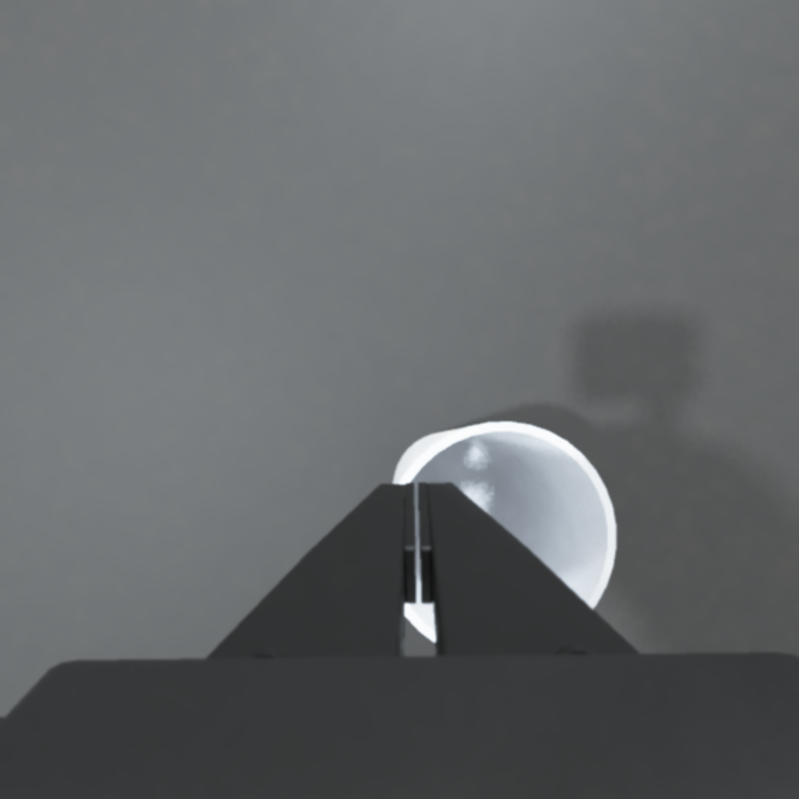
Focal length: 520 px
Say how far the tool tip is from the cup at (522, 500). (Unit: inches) 5.3 inches.
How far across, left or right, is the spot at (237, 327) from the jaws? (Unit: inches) Left 3.8 inches.
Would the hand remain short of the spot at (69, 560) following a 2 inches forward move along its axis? Yes.
